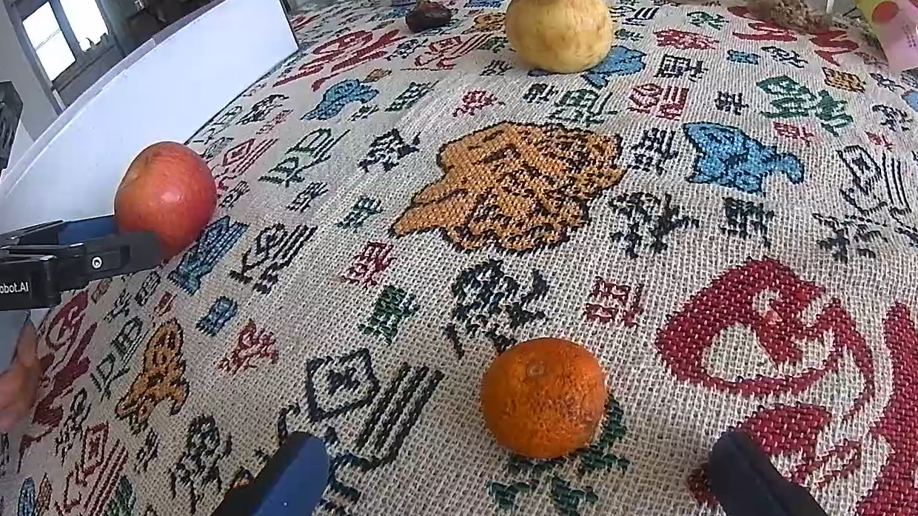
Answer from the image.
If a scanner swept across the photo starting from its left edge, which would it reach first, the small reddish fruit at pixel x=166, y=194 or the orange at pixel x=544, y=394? the small reddish fruit
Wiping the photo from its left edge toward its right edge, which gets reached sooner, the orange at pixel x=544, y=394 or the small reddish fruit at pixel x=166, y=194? the small reddish fruit
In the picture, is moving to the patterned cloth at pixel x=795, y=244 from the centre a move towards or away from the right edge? towards
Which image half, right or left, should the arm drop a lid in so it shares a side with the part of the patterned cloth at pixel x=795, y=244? right
